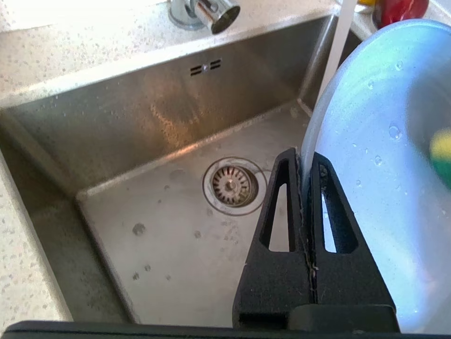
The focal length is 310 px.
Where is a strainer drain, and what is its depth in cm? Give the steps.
Position in the image: (233, 184)
Edge pixels: (224, 212), (244, 158)
Apparent size = sqrt((244 - 224)^2 + (212 - 158)^2) = 58 px
Actual size ≈ 10.7 cm
Depth = focal length * actual size / apparent size = 310 * 10.7 / 58 = 57.2 cm
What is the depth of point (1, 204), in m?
0.240
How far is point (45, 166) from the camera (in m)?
0.357
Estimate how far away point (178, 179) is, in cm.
51.8
